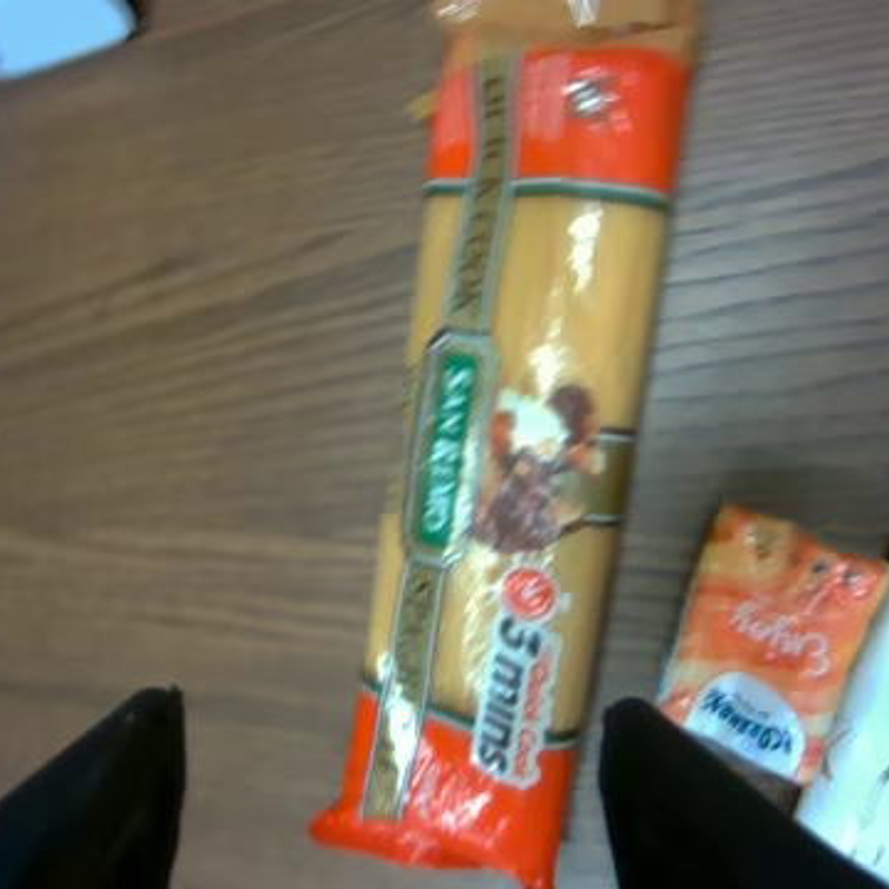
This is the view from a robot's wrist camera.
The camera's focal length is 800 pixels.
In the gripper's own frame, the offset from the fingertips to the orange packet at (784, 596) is 118 millimeters to the right, 74 millimeters down and 132 millimeters forward.
